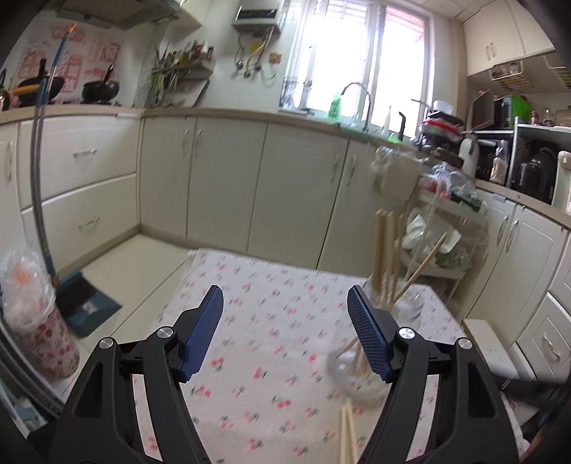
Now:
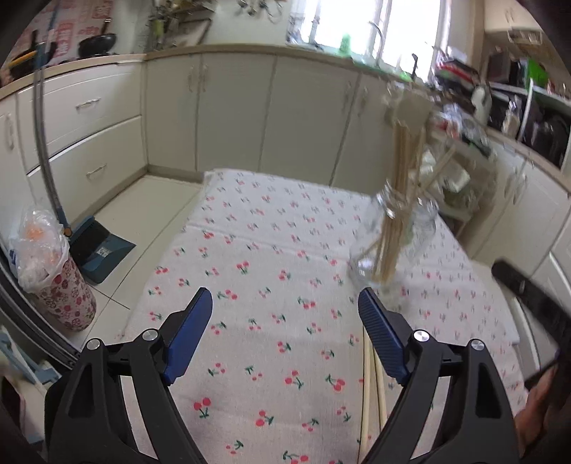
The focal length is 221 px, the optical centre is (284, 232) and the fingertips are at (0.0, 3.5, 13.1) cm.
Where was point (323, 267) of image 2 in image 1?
[301, 364]
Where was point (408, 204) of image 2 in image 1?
[388, 303]
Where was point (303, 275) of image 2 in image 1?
[279, 372]
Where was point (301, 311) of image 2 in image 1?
[275, 410]
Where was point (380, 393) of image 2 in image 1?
out of view
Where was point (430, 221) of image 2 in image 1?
[416, 310]
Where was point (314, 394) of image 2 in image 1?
out of view
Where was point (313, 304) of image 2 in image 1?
[288, 402]
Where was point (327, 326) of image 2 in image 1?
[301, 424]
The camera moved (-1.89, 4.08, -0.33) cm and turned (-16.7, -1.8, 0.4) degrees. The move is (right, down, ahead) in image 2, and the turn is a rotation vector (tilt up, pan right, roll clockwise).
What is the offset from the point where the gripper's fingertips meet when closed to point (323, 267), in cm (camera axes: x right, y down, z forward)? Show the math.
In image 1: (301, 364)
Lens distortion: too large to triangulate
Estimated depth: about 26.1 cm
Right of the camera: about 4.8 cm
Down from the camera: about 4.3 cm
From the fingertips = (right, down, depth) - fingertips = (4.8, 4.3, 26.1) - (0.0, 3.5, 13.1) = (4.8, 0.8, 13.0) cm
Would closing now pinch that exact spot? no
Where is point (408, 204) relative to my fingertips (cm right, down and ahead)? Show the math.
In image 1: (388, 303)
Lens distortion: too large to triangulate
Estimated depth: about 18.8 cm
Right of the camera: about 12.1 cm
Down from the camera: about -2.7 cm
From the fingertips = (right, down, depth) - fingertips = (12.1, -2.7, 18.8) - (0.0, 3.5, 13.1) = (12.1, -6.2, 5.7) cm
Would closing now pinch that exact spot? no
